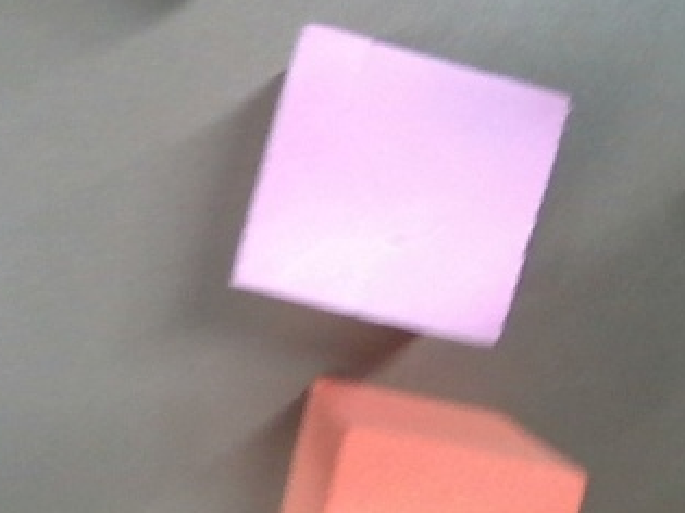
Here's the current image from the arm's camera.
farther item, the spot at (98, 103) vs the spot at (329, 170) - The spot at (98, 103).
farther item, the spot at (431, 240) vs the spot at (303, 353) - The spot at (303, 353).
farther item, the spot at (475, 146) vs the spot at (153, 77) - The spot at (153, 77).
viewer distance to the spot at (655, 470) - 27 centimetres.
